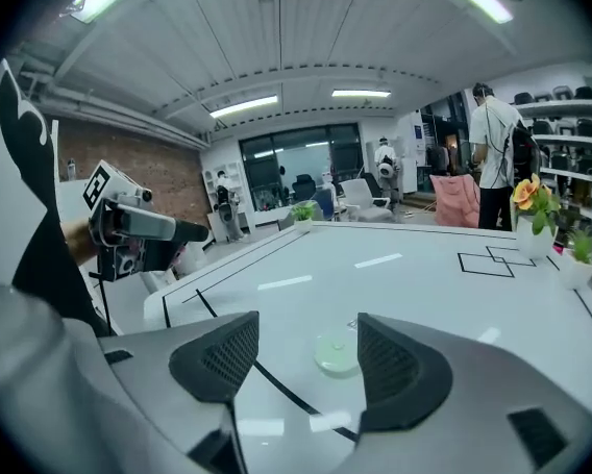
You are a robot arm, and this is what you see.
Question: How far into the scene is pixel (x=274, y=209), counting from the camera, in meters? Answer in JSON.
Answer: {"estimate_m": 4.77}

Question: Now find how far pixel (x=297, y=349) is from pixel (x=418, y=196). Give it in meters. Answer in JSON.
Answer: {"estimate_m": 4.96}

Question: distance from camera to pixel (x=288, y=190), in meters? Answer in JSON.
Answer: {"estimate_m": 4.63}

Question: Which is the closer of the two, pixel (x=422, y=114) or pixel (x=297, y=349)? Answer in JSON.
Answer: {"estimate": "pixel (x=297, y=349)"}

Question: Find the depth of pixel (x=438, y=158). Give it in meters. Answer in JSON.
Answer: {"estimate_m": 3.87}

Question: Calculate the distance from pixel (x=274, y=209) to pixel (x=422, y=114). Give it in meters. Answer in JSON.
Answer: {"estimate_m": 6.38}

Question: What distance separates pixel (x=280, y=165) from the camera, in meters? Answer in JSON.
Answer: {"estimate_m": 4.36}

Question: Looking at this photo, what's the depth of pixel (x=418, y=196), in meters? Answer in JSON.
Answer: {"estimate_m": 3.57}

